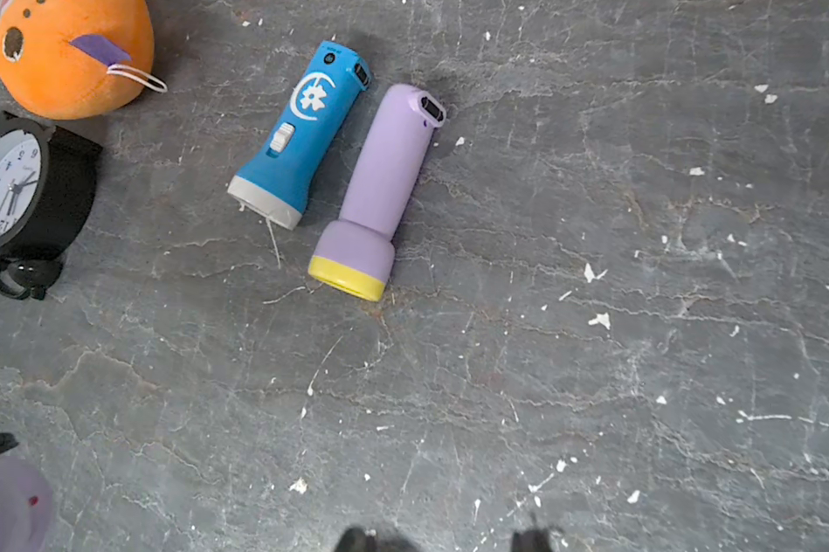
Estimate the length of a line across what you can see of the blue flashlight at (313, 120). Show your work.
Real size ~ 11.3 cm
Edges: (258, 212), (354, 52)
Size in the image = sqrt((354 - 258)**2 + (212 - 52)**2) = 187 px
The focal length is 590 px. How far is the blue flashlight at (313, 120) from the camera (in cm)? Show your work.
Depth = focal length * real size / size in the image = 590 * 11.3 / 187 = 35.7 cm
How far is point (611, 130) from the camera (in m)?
0.332
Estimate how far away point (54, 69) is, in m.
0.406
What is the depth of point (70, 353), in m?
0.434
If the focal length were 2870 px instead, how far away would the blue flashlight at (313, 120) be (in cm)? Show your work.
Depth = focal length * real size / size in the image = 2870 * 11.3 / 187 = 173.4 cm
